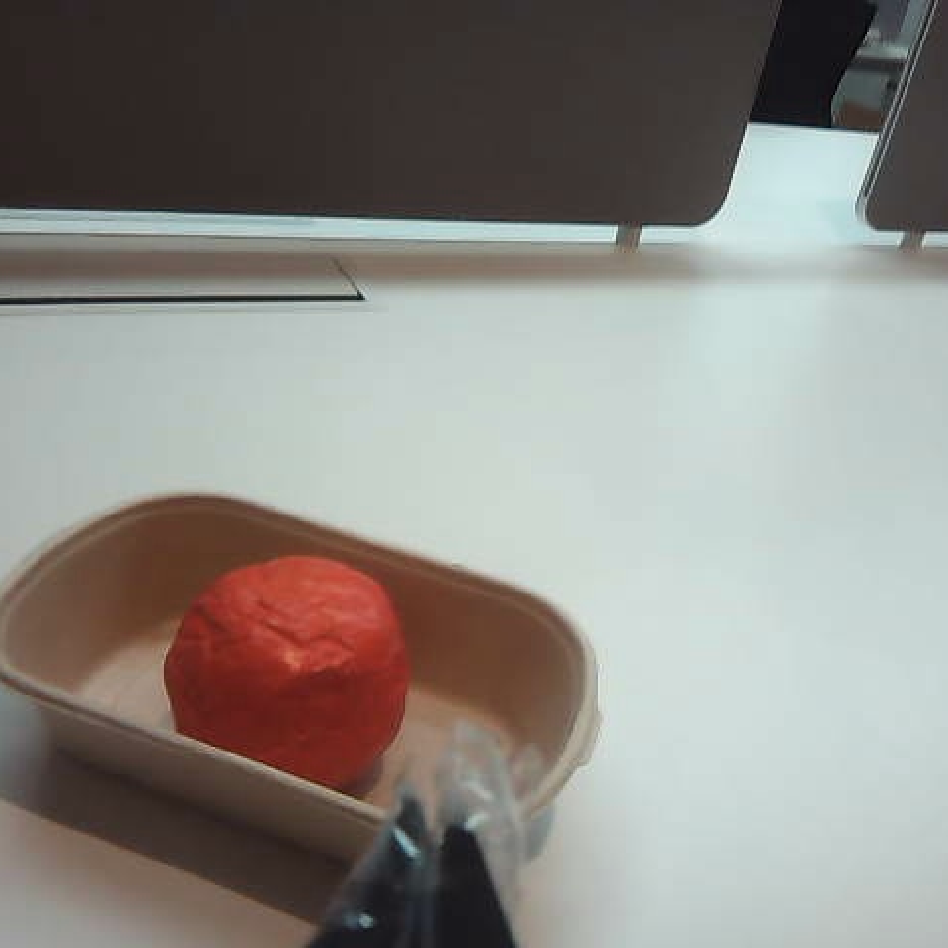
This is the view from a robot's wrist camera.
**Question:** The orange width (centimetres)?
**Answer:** 7.2 cm

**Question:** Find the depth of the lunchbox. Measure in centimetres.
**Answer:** 27.6 cm

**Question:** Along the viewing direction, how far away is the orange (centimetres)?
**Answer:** 25.1 cm

